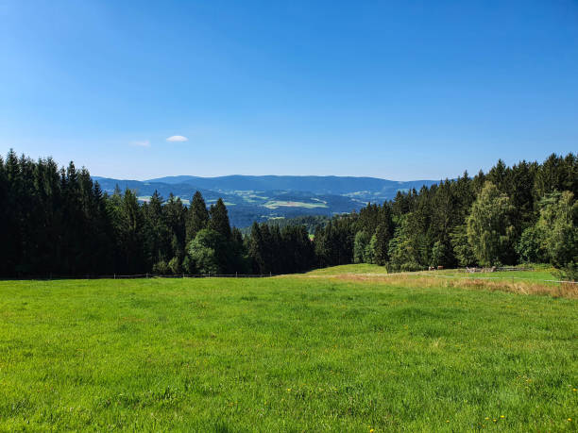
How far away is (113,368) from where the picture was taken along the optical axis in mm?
9289

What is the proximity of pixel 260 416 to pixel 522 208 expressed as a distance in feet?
273

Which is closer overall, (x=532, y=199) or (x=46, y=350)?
(x=46, y=350)

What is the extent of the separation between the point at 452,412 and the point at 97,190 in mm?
72576

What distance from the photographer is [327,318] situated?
16.0m

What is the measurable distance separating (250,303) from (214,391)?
39.8 ft

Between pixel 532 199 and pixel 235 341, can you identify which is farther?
pixel 532 199

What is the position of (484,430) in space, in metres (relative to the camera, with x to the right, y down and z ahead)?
(3.72, 4.09, 6.11)

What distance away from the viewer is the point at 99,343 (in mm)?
11617

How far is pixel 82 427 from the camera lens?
6.32 metres

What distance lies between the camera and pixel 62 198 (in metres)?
51.2

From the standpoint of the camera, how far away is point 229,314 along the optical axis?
659 inches

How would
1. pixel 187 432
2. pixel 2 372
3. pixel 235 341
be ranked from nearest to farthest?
pixel 187 432 < pixel 2 372 < pixel 235 341

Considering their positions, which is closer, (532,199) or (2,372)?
(2,372)

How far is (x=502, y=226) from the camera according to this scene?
67062mm

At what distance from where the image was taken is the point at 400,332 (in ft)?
44.2

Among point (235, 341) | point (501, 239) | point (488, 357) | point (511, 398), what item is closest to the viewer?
point (511, 398)

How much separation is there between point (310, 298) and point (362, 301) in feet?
11.6

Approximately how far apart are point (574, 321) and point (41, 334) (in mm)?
23626

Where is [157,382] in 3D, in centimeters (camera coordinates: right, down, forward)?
(-349, 440, 847)

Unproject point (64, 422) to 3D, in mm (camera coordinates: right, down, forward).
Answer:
(-4559, 4184, 6504)

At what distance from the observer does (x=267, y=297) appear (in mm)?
22438

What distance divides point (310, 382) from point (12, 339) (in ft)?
36.6
